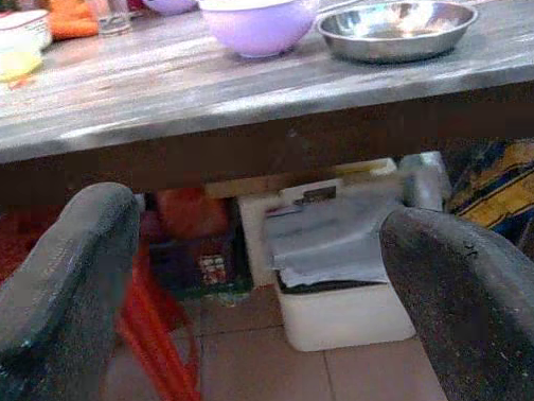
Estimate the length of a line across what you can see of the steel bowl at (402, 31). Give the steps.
Physical size ≈ 13.8 cm
Edge pixels: (319, 31), (465, 31)
Apparent size = 465 − 319 = 146 px
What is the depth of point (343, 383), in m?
0.935
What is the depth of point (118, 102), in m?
0.458
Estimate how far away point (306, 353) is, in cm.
100.7
